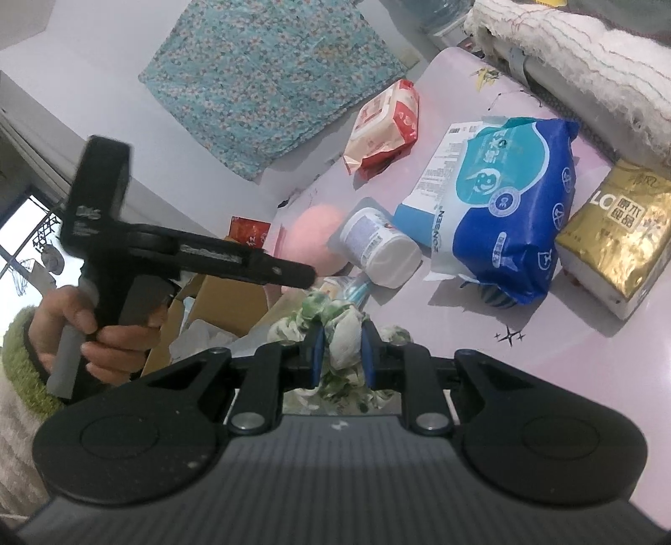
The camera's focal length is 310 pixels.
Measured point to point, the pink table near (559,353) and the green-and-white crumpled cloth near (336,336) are 5 in apart.
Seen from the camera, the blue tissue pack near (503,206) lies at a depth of 6 in.
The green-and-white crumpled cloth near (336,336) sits 4 in from the camera.
